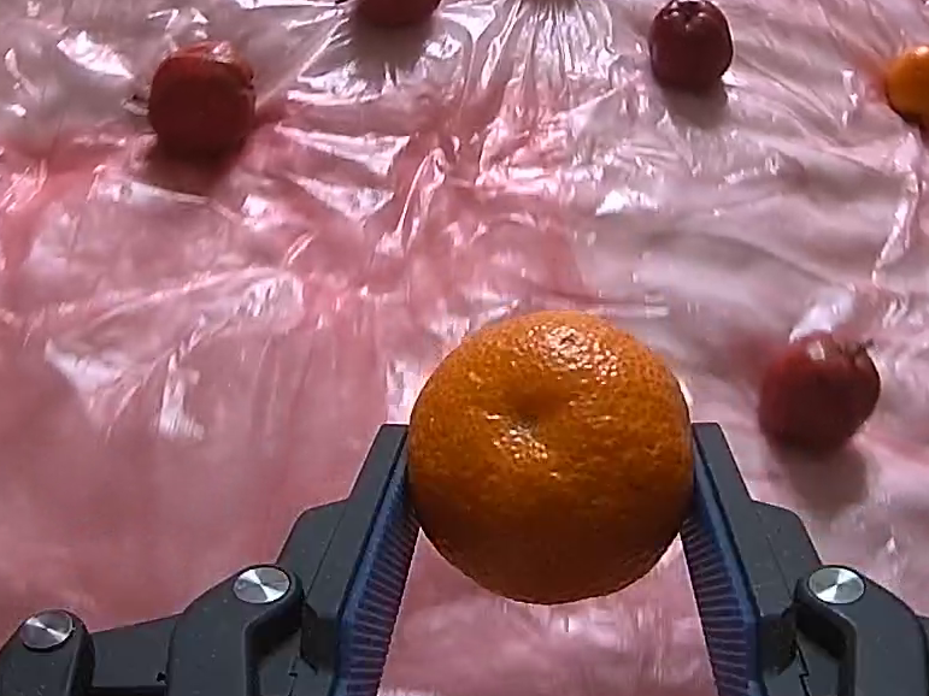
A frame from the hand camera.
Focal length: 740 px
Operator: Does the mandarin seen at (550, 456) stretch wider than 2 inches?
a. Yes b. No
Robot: b
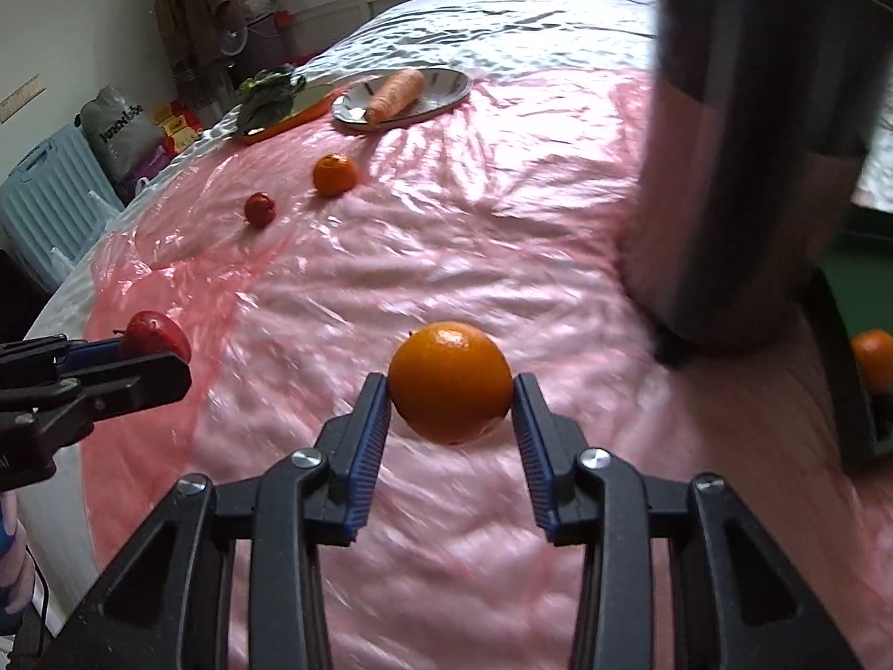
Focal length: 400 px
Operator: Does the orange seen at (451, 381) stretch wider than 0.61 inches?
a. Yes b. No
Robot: a
